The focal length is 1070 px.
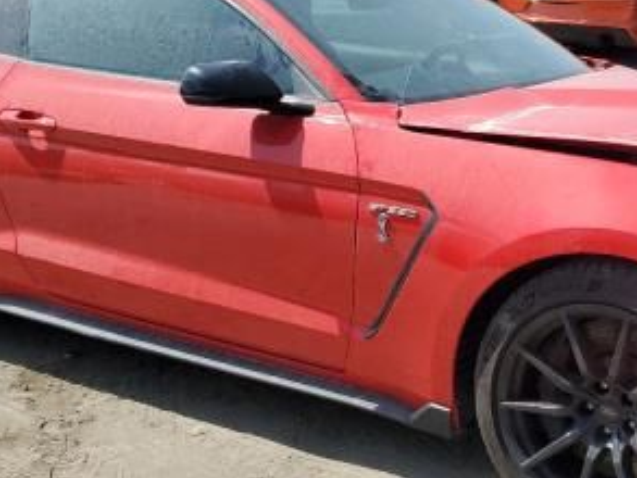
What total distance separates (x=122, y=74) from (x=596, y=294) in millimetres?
1750

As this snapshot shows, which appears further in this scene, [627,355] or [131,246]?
[131,246]

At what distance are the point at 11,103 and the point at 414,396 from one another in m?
1.71

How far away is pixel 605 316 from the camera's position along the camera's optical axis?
2561 mm

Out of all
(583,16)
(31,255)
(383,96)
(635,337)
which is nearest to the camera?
(635,337)

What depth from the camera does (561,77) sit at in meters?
3.49

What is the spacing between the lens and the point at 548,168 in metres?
2.66

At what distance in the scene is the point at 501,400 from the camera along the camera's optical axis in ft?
9.16

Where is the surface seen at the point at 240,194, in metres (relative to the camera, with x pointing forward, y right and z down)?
(3.13, -0.22, -0.13)

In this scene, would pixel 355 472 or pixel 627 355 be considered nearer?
pixel 627 355

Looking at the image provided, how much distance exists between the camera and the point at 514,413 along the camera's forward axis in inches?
110

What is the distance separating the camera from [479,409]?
2846mm

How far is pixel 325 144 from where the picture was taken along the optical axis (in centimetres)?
297

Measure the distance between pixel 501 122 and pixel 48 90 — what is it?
5.22 feet

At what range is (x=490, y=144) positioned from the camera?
2778mm

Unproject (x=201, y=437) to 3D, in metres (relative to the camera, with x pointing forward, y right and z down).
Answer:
(3.45, -0.37, 0.63)

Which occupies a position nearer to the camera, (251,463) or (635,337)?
(635,337)

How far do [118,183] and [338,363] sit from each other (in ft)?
3.03

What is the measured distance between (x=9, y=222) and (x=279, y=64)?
1175mm

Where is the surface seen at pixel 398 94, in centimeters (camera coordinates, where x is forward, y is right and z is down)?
(307, 23, -42)

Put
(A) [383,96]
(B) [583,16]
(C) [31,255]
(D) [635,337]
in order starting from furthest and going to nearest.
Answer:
(B) [583,16] → (C) [31,255] → (A) [383,96] → (D) [635,337]

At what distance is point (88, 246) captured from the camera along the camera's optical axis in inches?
140

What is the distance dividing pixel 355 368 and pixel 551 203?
791 mm
